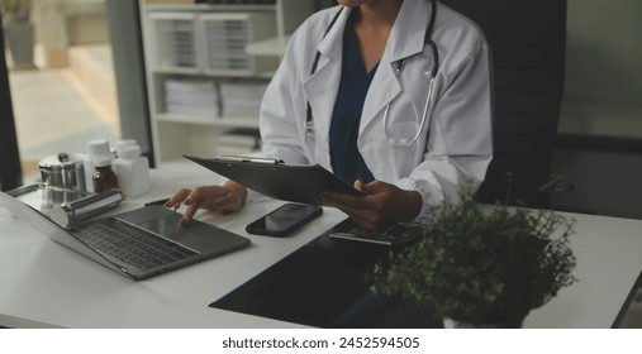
How long is the pill bottle with white cap @ (132, 171) at its longest point?
=> 0.09 m
open gripper how much for the pill bottle with white cap @ (132, 171)?
=> 0.06 m
What depth would a depth sensor at the camera report for the clipboard clip?
=> 1.89 m
I'd like the real length of the clipboard, please.
=> 0.29 m
Give me the depth of the pill bottle with white cap @ (132, 171).
=> 2.22 m
